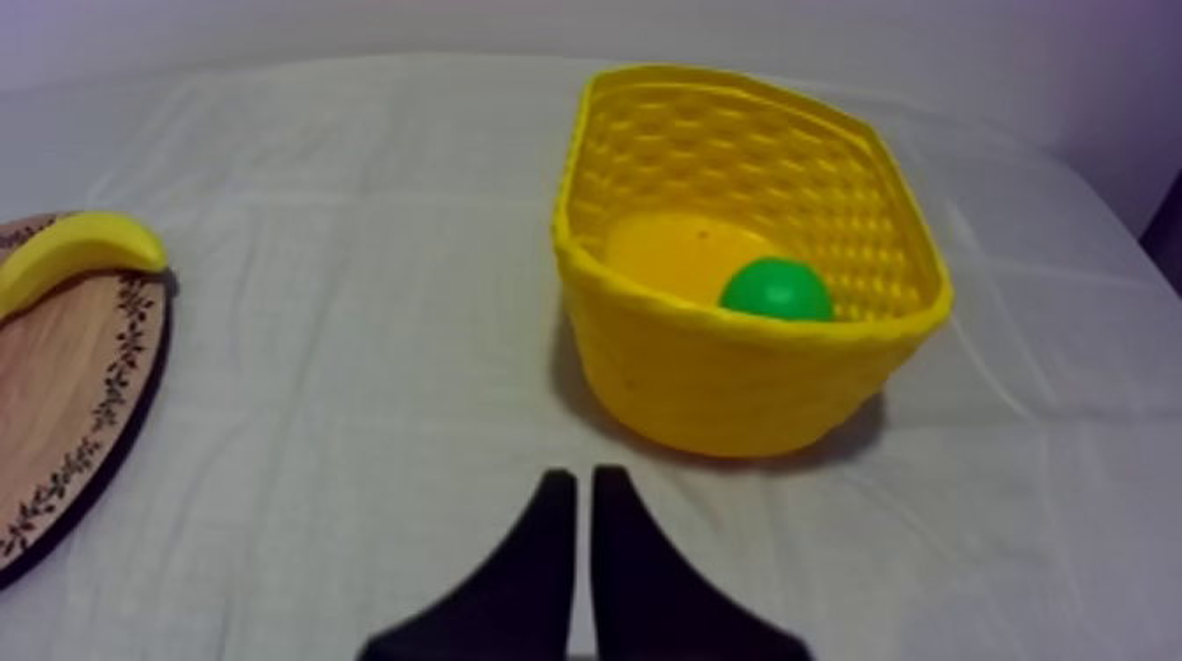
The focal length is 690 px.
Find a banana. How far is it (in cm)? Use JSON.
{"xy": [72, 252], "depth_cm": 32.2}
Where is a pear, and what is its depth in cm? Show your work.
Position in the image: (776, 290)
Edges: (731, 281), (828, 295)
Size in pixels = √((828 - 731)² + (295 - 281)²) = 98 px
Actual size ≈ 4.9 cm
Depth = focal length × actual size / size in pixels = 690 × 4.9 / 98 = 34.5 cm
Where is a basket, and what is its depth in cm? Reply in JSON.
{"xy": [739, 378], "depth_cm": 26.4}
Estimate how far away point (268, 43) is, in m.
0.56
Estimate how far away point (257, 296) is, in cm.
35.6
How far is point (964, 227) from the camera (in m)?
0.51
